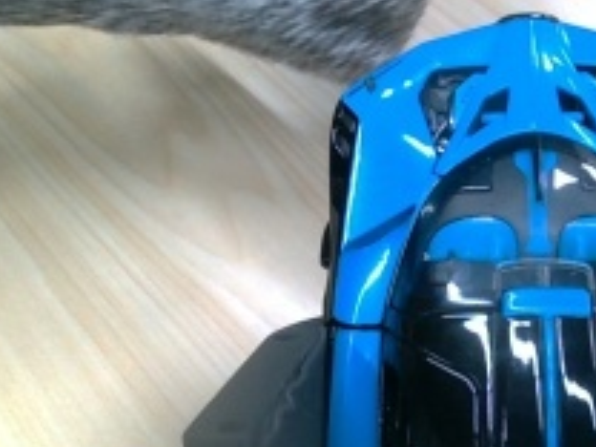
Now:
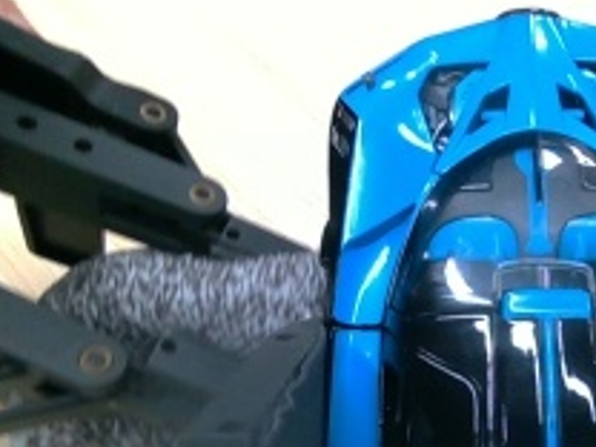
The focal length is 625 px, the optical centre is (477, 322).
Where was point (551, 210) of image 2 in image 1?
moved
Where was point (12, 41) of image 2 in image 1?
out of view
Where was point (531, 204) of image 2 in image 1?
moved
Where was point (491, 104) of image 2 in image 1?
moved
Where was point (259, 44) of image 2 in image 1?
out of view
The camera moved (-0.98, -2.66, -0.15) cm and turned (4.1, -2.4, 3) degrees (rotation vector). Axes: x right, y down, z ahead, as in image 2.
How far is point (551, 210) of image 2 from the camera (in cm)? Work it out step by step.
Match in image 1: it moved, so can't triangulate
Estimated depth ≈ 8.2 cm
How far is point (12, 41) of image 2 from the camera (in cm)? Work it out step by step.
Match in image 1: out of view, so can't triangulate
Estimated depth ≈ 12.0 cm
